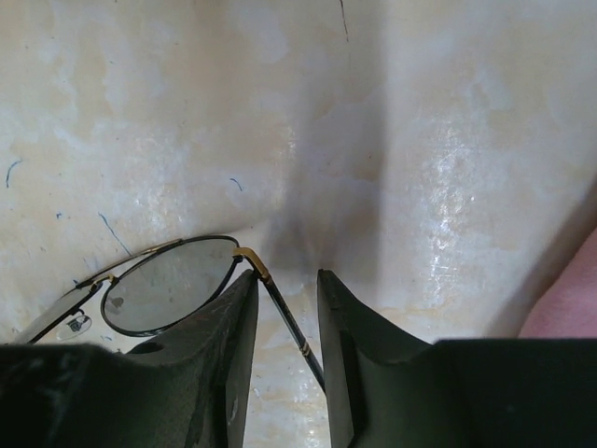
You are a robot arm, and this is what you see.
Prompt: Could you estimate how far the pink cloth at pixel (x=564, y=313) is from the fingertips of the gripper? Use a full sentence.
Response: The gap from the gripper tips to the pink cloth is around 99 millimeters.

